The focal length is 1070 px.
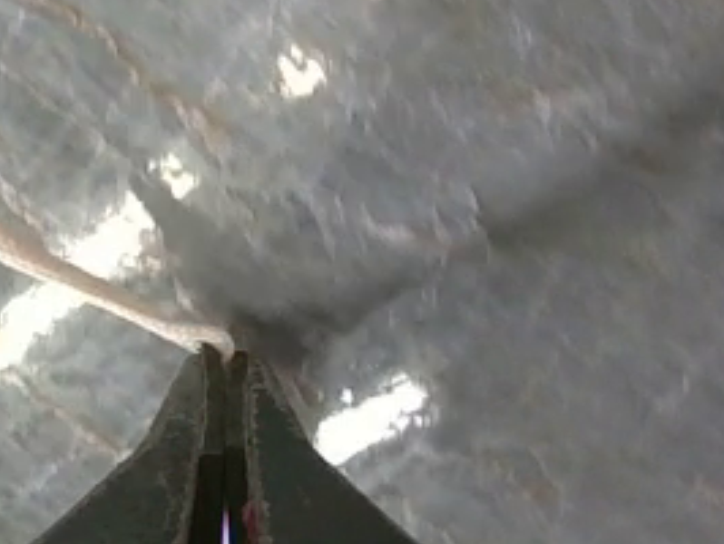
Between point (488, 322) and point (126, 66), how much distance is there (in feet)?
0.183

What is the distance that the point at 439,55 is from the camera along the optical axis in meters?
0.118

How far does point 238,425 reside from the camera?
0.117m

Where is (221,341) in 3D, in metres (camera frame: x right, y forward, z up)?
(-0.020, 0.152, -0.010)

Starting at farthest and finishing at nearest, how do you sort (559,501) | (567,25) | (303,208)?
(559,501) → (303,208) → (567,25)

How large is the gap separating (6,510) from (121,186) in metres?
0.087

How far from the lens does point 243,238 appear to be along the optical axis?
14.1cm

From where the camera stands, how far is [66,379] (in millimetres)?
169

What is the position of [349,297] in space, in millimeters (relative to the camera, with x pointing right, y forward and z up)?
(-2, 142, -3)

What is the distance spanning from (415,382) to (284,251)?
0.086ft

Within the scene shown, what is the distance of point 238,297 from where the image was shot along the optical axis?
14.8 cm

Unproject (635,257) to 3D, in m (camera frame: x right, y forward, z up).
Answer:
(0.031, 0.127, 0.002)

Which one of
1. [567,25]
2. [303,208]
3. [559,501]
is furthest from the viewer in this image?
[559,501]

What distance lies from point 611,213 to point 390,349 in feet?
0.121

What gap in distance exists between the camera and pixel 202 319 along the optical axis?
0.152 m

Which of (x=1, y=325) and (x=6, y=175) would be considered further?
(x=1, y=325)

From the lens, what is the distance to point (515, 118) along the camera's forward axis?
0.120m

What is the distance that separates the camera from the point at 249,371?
0.139 meters

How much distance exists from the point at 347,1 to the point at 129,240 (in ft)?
0.164

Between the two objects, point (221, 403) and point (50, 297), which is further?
point (50, 297)

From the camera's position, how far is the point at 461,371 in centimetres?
14.5

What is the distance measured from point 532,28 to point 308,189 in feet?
0.115
